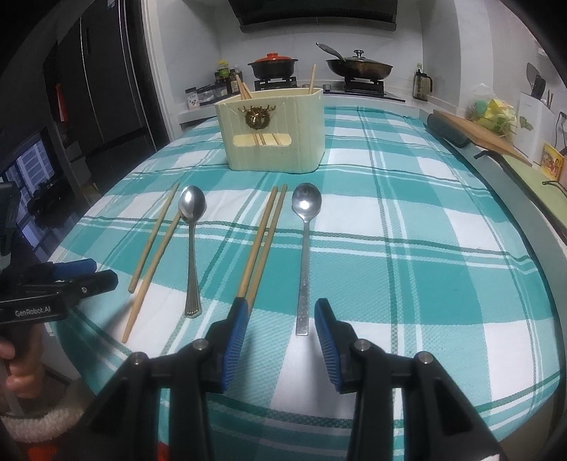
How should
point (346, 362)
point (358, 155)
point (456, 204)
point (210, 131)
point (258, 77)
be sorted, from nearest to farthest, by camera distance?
point (346, 362)
point (456, 204)
point (358, 155)
point (210, 131)
point (258, 77)

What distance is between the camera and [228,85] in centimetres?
101.2

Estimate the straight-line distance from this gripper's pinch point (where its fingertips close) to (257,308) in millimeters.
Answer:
49

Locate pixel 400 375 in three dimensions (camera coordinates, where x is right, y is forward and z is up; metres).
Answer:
(0.045, 0.061, -0.049)

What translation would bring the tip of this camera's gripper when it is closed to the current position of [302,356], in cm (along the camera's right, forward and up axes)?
(1.5, 0.9, -4.2)

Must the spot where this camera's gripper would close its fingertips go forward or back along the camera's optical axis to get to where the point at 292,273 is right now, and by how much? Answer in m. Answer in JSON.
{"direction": "forward", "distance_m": 0.064}

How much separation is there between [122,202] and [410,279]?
19.44 inches

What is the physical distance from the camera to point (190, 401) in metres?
0.047

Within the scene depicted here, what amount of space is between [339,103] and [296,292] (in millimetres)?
759

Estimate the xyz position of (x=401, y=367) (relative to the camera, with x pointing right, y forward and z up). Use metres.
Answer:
(0.047, 0.065, -0.047)

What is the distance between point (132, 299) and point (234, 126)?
0.278 meters

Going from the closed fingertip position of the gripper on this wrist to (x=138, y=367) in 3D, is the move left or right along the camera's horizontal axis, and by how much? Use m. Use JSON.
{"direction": "left", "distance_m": 0.050}

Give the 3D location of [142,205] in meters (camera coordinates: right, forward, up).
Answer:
(-0.241, 0.325, 0.070)

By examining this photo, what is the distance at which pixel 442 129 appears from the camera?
41.0cm

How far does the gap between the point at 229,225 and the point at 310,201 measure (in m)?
0.099

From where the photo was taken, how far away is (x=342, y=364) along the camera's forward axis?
6.9 cm

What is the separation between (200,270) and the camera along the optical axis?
20.6 centimetres

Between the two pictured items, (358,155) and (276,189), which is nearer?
(276,189)

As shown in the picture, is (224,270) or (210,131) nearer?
(224,270)

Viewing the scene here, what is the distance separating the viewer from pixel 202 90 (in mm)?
811

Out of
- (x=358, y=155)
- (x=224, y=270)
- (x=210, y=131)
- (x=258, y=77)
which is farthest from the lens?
(x=258, y=77)

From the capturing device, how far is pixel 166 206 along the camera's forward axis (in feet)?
1.005

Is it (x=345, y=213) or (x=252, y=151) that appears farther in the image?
(x=252, y=151)

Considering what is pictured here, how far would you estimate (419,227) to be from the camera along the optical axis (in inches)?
8.50

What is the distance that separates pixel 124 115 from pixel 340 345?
51.15 inches

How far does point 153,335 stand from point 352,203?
261 millimetres

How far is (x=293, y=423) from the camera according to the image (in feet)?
0.335
